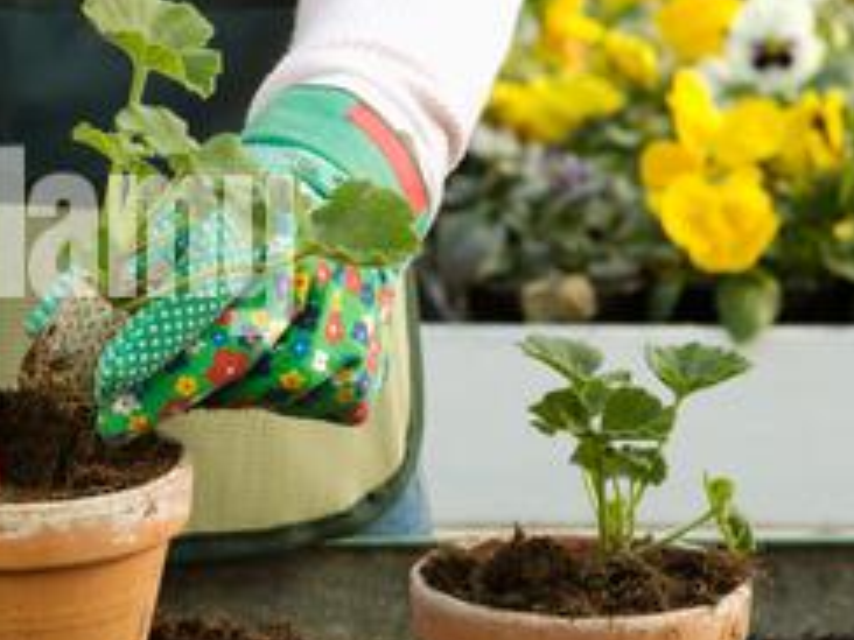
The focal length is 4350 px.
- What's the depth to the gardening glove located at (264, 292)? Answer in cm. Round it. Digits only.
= 159
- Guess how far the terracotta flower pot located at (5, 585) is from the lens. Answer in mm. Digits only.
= 1562
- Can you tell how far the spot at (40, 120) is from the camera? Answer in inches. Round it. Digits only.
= 78
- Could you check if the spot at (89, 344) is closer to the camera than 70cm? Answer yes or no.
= no
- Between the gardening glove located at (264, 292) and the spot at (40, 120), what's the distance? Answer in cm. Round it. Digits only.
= 42
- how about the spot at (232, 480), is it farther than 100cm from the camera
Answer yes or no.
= yes
